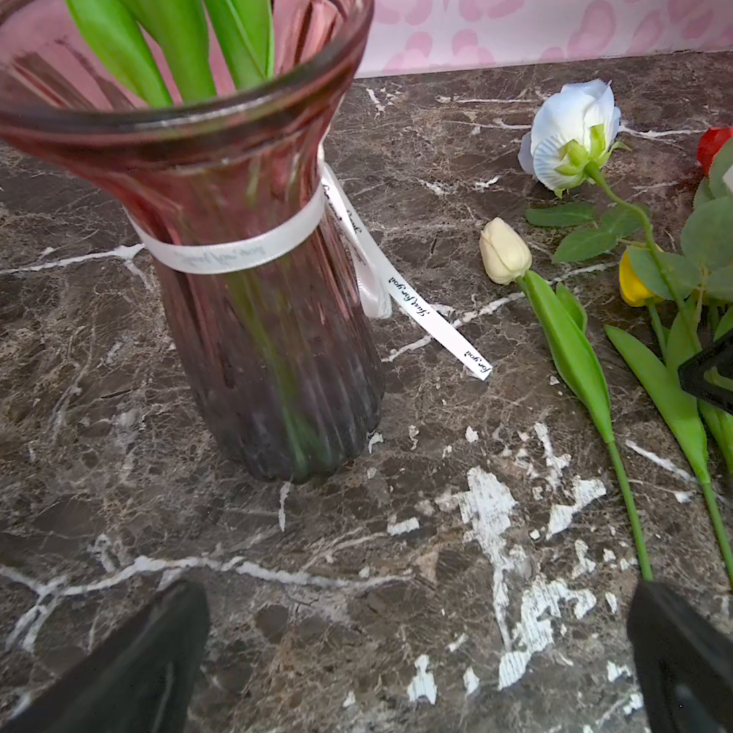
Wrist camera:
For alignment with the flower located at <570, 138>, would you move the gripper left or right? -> Right
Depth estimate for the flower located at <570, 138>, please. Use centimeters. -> 34.1 cm
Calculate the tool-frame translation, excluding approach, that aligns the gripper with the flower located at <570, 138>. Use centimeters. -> 11.8 cm to the right; 7.0 cm up
